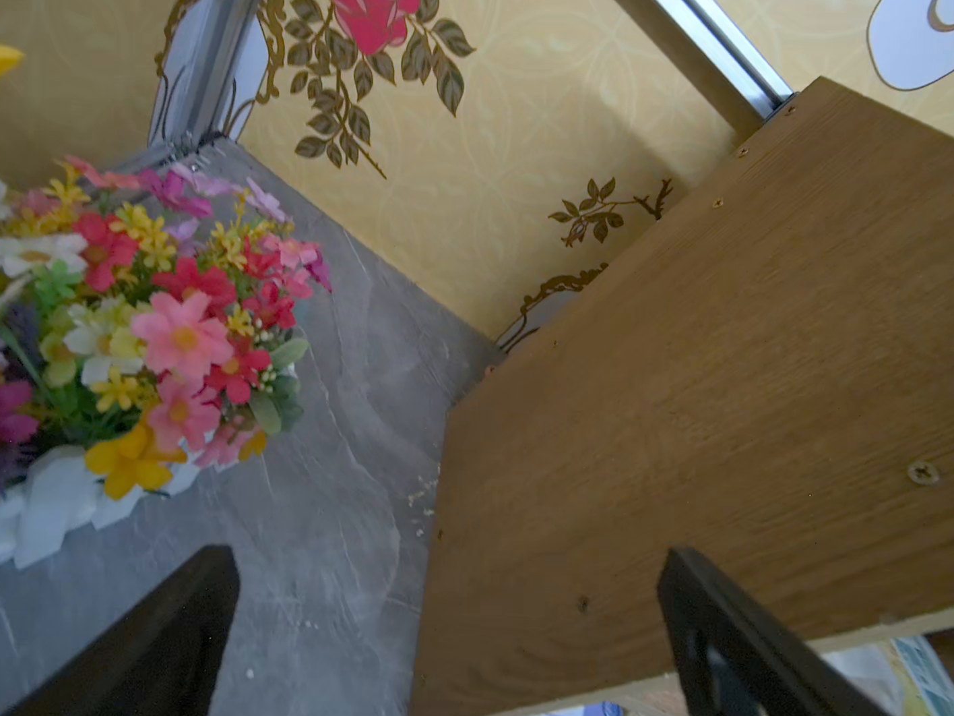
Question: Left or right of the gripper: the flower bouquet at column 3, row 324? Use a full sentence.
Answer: In the photo, the flower bouquet at column 3, row 324 is found to the left of the gripper.

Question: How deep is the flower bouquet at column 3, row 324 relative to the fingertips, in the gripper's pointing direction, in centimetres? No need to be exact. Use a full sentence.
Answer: The forward offset of the flower bouquet at column 3, row 324 from the gripper's fingertips along the gripper's axis is 7 centimetres.

